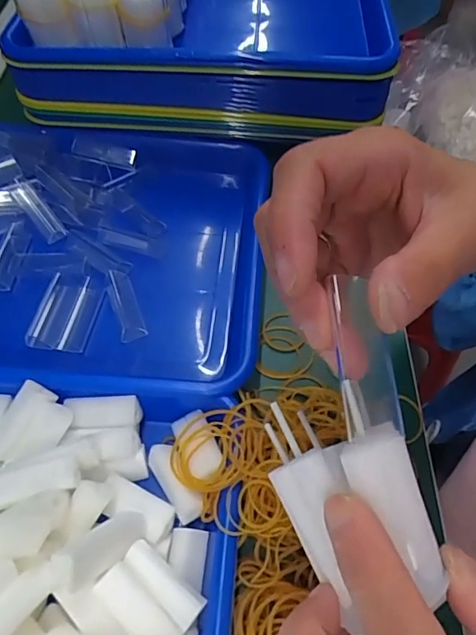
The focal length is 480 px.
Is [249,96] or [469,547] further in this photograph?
[249,96]

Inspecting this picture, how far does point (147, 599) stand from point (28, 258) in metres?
0.252

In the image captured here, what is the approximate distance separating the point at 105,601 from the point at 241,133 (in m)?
0.362

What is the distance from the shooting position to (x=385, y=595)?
0.402ft

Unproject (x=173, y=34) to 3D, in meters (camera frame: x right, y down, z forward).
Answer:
(-0.057, -0.253, 0.419)

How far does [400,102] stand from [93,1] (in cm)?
134.3

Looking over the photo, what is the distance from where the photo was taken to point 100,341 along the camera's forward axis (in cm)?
34.7

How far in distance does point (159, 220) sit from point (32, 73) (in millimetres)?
160

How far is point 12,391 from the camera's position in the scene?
0.310 meters

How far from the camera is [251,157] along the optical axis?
1.429 feet

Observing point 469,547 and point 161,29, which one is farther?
point 161,29

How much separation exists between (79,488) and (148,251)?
18.8cm

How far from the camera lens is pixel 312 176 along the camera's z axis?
5.67 inches

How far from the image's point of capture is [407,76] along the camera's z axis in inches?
56.91

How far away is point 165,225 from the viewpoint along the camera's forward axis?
0.403 metres

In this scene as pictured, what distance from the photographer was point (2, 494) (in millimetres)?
259

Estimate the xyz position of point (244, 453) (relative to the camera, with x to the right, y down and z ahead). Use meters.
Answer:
(0.004, 0.077, 0.278)

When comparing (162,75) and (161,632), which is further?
(162,75)

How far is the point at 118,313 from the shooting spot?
357 millimetres

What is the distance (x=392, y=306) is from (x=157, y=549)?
0.644 ft

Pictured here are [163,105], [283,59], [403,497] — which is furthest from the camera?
[163,105]

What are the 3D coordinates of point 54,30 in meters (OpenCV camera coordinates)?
(-0.153, -0.239, 0.398)

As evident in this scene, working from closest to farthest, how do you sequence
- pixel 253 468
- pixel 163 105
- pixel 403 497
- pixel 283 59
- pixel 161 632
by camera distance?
1. pixel 403 497
2. pixel 161 632
3. pixel 253 468
4. pixel 283 59
5. pixel 163 105
